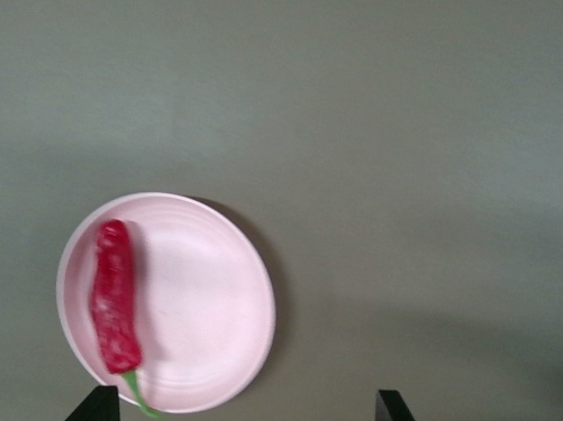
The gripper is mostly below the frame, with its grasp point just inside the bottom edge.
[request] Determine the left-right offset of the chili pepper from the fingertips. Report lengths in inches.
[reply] Left: 5.0 in
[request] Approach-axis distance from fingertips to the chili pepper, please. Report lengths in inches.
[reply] Roughly 8.2 in
